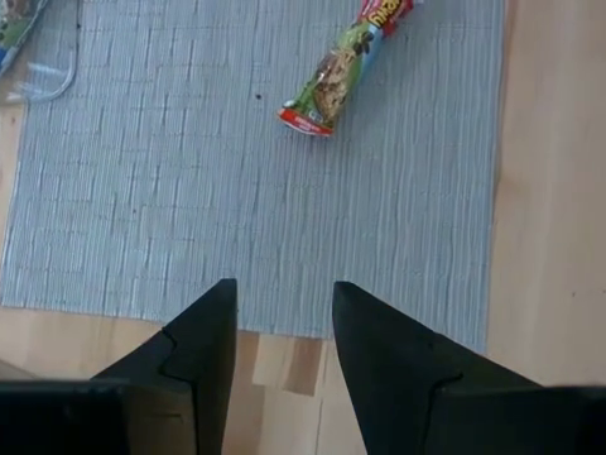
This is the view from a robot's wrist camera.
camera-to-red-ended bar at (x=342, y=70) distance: 28 centimeters.
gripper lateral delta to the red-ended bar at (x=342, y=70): Right: 5 centimeters.
